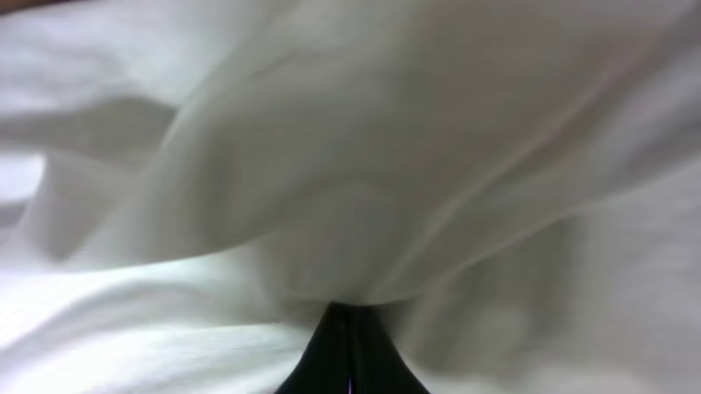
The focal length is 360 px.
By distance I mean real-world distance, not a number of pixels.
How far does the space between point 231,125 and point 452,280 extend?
77 millimetres

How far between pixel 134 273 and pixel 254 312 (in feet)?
0.13

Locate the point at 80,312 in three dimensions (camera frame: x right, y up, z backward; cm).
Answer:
(-8.5, -3.7, -11.2)

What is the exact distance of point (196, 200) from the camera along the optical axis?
106 mm

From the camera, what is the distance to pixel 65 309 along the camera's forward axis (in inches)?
4.39

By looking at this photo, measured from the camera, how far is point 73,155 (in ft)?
0.35

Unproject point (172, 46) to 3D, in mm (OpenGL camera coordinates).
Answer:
(-50, 42, -100)

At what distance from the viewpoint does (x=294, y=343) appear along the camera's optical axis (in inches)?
4.22

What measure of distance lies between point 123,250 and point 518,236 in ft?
0.38

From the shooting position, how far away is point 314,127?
10.0 centimetres

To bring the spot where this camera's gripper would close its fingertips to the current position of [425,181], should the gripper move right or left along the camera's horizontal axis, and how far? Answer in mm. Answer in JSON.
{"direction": "right", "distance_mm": 21}

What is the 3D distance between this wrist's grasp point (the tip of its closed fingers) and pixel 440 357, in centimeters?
3.0

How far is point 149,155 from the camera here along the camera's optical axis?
106 millimetres

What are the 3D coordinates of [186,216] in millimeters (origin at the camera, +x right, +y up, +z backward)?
(-48, -6, -106)

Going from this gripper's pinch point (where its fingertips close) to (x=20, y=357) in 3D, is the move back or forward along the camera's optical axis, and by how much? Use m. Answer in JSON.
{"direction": "forward", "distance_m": 0.020}

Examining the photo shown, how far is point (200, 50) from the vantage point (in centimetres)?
10.0

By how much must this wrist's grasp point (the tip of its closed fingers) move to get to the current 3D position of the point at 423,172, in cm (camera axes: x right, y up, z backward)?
(2.1, 4.1, -0.2)

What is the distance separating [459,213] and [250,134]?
63 mm

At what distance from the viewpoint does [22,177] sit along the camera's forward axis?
108 millimetres

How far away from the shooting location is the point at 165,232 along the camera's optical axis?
0.11 metres

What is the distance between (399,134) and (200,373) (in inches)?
3.80

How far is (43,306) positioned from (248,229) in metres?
0.07
